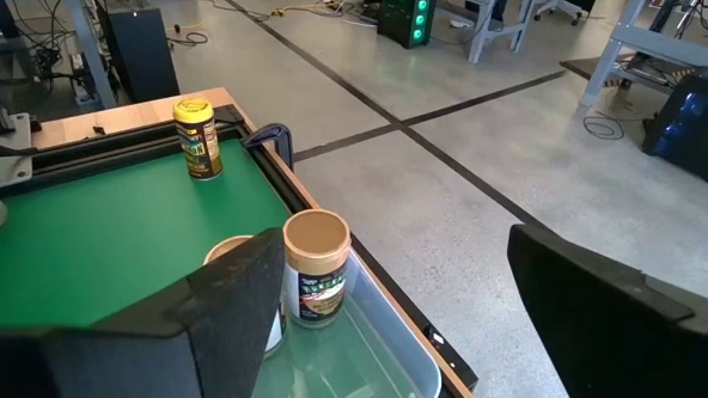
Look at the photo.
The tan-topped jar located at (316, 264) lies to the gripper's left.
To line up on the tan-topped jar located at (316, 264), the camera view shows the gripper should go down.
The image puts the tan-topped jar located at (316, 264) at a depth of 32.5 cm.
